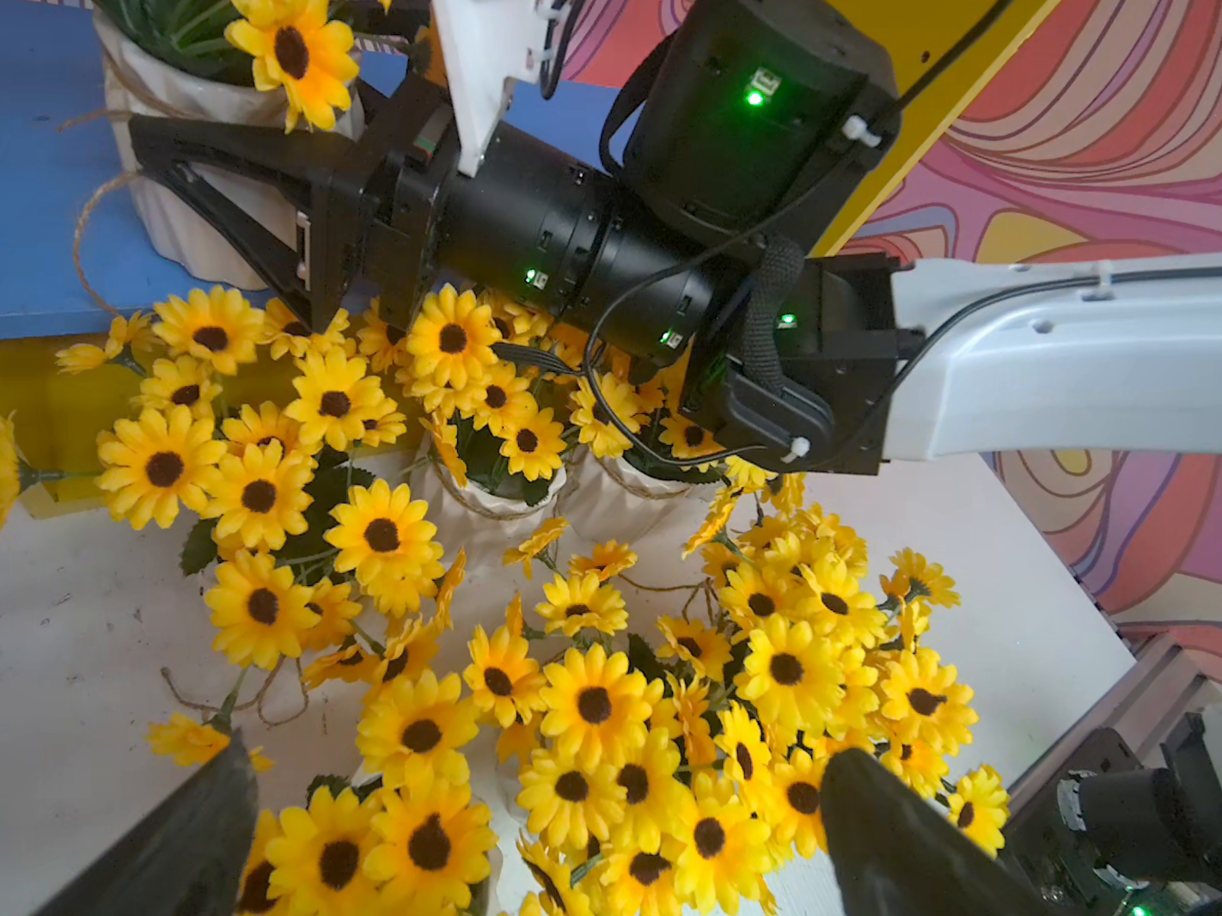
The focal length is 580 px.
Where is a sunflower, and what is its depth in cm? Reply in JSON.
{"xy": [162, 455], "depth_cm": 18.7}
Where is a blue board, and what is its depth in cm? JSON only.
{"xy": [25, 173], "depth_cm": 23.7}
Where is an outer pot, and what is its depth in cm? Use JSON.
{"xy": [145, 87], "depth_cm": 18.8}
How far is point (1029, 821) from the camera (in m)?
0.413
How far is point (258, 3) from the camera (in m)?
0.156
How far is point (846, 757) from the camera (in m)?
0.090
